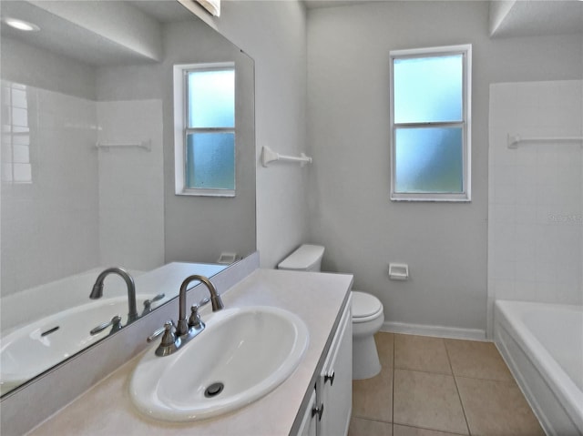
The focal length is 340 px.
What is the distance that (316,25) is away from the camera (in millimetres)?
2855

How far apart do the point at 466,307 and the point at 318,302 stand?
1.89 m

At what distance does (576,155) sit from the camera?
244cm

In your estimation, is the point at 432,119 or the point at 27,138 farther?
the point at 432,119

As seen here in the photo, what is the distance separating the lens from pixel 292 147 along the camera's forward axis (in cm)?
254

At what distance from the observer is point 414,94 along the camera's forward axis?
2.78m

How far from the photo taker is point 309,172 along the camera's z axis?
2.96 metres

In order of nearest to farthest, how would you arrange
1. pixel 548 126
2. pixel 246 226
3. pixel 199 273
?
pixel 199 273, pixel 246 226, pixel 548 126

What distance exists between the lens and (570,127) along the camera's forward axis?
7.98ft

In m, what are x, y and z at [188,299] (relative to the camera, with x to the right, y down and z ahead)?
(-0.37, 0.29, 1.22)

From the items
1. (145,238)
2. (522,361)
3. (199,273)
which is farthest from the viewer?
(522,361)

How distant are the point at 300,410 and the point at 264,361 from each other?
0.36 metres

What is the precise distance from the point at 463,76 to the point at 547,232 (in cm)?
133

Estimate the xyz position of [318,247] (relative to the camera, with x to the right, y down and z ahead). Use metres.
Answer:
(0.22, 0.24, 2.77)

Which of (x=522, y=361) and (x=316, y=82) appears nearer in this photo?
(x=522, y=361)

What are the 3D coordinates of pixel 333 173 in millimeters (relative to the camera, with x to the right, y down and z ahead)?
(359, -378, 2900)

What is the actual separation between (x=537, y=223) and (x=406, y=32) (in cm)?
176

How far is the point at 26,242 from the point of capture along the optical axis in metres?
0.71

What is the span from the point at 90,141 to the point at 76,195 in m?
0.14

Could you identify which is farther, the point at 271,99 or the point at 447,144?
the point at 447,144

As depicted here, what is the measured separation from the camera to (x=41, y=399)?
2.29ft

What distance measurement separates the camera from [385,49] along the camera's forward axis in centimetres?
273

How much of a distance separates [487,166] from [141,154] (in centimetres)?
248
